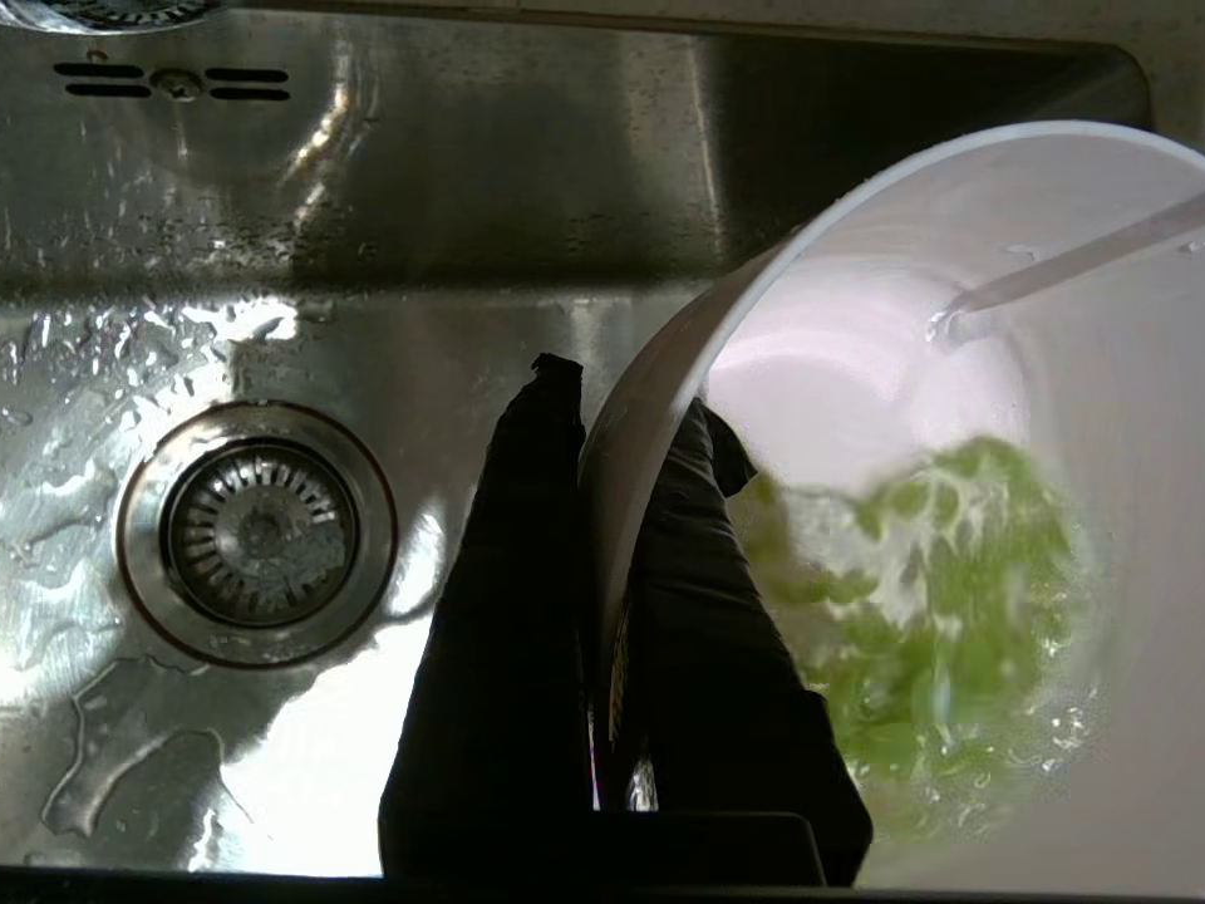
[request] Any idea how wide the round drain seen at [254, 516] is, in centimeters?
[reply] around 11.5 cm
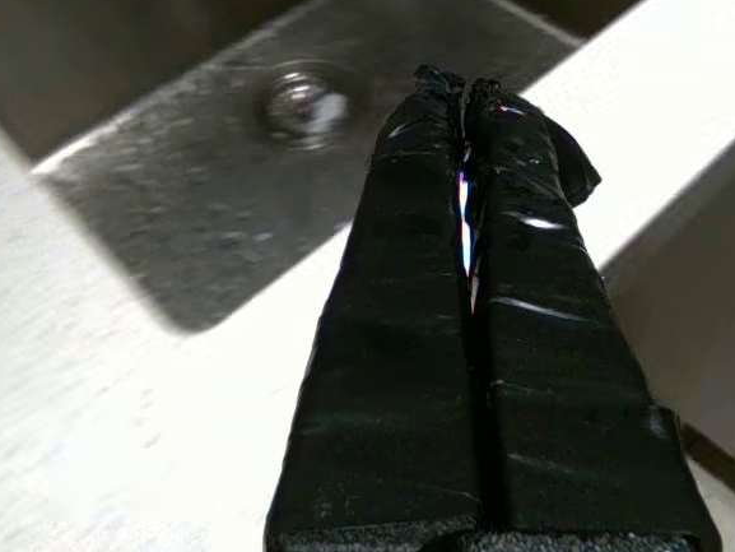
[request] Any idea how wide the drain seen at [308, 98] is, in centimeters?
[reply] around 9.1 cm
